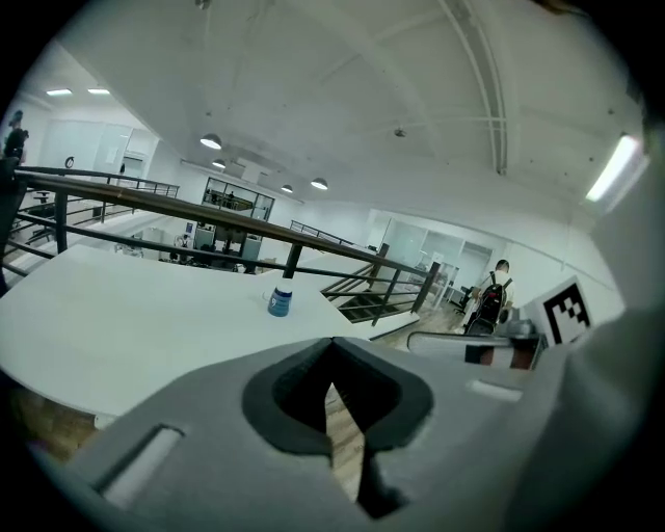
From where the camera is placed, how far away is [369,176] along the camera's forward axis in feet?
13.30

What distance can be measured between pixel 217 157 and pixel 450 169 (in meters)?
6.88

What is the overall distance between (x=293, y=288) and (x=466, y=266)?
6.49m

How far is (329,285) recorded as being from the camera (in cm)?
330.9

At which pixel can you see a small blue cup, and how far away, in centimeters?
[281, 301], 50.1 centimeters

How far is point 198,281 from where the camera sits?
1.599 ft

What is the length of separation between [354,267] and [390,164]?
2.87 meters

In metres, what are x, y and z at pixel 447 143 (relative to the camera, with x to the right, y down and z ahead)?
(2.265, -2.381, 2.239)

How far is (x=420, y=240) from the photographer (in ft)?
15.80

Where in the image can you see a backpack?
(488,301)

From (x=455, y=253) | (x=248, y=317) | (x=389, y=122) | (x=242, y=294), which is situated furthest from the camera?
(x=455, y=253)

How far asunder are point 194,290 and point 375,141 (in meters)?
4.15

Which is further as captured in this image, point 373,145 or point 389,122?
point 373,145

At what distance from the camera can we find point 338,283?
340.6 centimetres

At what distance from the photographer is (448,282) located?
4314mm

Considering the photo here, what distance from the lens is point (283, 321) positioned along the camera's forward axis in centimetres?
49.6

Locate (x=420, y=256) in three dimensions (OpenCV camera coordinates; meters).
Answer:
(2.899, -0.256, 4.816)

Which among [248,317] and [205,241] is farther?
[205,241]

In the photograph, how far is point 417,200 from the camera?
332.6 cm
